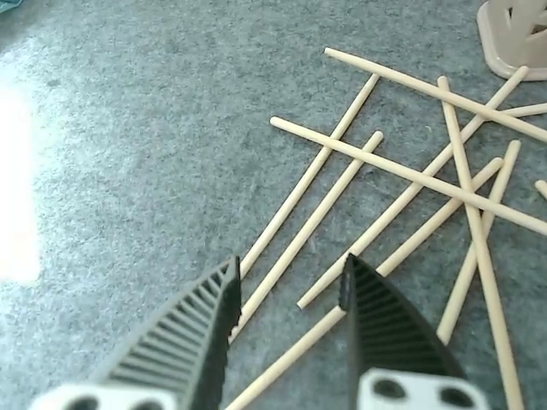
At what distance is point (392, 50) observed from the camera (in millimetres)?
260

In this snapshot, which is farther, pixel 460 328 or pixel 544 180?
pixel 544 180

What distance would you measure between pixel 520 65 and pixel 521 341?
156 mm

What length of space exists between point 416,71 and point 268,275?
0.162 m

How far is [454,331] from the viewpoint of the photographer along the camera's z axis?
17.8 cm

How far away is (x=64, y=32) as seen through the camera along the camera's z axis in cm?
31.6

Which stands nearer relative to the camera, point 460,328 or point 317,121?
point 460,328

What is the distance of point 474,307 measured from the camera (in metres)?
0.181

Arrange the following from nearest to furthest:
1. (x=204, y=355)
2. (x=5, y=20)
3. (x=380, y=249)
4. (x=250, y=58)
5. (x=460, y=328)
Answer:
(x=204, y=355)
(x=460, y=328)
(x=380, y=249)
(x=250, y=58)
(x=5, y=20)

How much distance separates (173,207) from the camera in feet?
0.749

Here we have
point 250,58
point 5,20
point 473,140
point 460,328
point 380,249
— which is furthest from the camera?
point 5,20

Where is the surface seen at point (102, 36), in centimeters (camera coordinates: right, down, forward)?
(-13.4, -13.4, 30.7)

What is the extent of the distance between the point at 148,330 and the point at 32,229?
182 mm

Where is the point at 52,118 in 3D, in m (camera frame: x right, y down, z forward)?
(-0.155, -0.062, 0.274)

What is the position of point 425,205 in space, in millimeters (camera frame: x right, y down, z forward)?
(82, 0, 207)

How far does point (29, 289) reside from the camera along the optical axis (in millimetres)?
217

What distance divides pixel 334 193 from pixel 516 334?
10.7 cm

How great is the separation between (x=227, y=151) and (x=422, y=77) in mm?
132

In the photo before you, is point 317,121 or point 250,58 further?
point 250,58

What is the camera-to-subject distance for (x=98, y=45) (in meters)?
0.303

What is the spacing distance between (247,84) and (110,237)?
0.435ft

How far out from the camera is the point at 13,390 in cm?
19.3

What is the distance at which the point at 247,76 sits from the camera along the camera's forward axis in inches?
10.50
